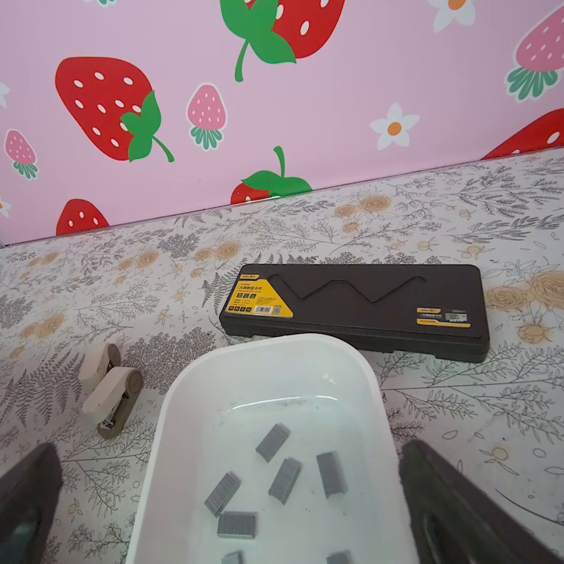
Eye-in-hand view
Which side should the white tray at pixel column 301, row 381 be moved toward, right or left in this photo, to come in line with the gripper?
left
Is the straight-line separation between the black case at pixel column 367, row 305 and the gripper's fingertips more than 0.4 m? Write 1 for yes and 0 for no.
0
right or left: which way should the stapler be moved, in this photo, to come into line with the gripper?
right
